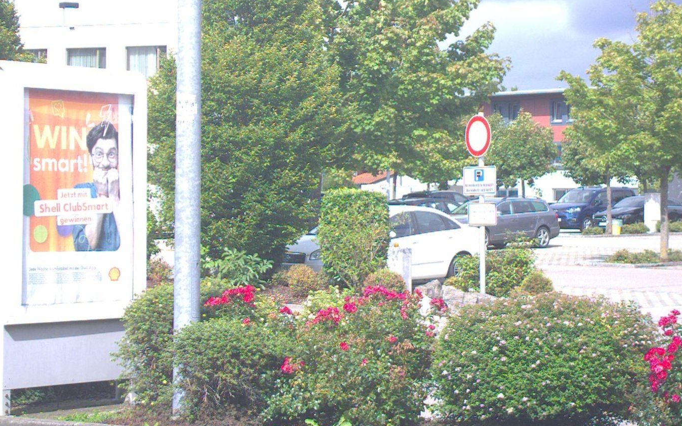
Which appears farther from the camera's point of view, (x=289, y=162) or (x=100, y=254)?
(x=289, y=162)

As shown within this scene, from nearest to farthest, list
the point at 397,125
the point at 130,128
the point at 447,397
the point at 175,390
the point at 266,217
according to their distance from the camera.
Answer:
1. the point at 447,397
2. the point at 175,390
3. the point at 130,128
4. the point at 266,217
5. the point at 397,125

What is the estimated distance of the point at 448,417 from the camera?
1085cm

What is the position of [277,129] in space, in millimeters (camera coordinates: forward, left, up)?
(26370, 973, 1274)

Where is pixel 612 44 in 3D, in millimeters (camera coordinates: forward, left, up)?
(40973, -6469, 3980)

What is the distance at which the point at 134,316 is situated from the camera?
13.8 m

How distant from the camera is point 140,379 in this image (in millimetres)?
13136

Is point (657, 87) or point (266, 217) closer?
point (266, 217)

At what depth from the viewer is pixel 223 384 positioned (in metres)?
11.6

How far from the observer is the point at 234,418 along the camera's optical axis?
11.7 m

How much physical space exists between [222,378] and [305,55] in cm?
1574

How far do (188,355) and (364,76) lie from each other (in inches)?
737

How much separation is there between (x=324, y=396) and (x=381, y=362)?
64 centimetres

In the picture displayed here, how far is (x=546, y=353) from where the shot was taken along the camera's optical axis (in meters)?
10.2

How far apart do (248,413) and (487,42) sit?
845 inches

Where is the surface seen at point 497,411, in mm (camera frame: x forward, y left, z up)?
(10296, -935, -1182)

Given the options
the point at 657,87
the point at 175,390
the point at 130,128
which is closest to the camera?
the point at 175,390

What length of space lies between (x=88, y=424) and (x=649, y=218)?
53.5m

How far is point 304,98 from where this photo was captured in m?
26.6

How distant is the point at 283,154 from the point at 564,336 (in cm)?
1654

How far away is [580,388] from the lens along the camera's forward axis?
1015 centimetres

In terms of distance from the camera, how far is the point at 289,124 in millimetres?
26390

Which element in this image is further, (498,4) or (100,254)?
(498,4)
